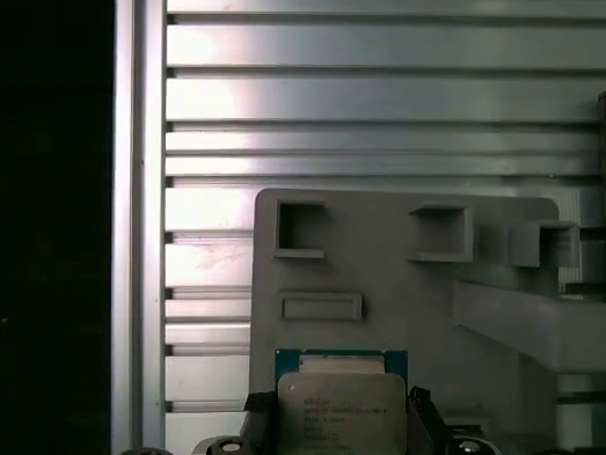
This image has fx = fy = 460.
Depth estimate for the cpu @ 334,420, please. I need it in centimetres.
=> 14.7 centimetres.
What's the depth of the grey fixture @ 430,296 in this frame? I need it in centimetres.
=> Somewhere near 32.1 centimetres.
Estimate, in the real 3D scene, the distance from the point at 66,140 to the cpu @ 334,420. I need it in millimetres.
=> It comes to 1201 millimetres.
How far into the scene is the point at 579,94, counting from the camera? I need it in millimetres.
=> Close to 337 millimetres.
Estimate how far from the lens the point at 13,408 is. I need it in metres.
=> It's 1.120 metres away.
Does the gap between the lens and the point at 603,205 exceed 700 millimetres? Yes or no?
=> No.
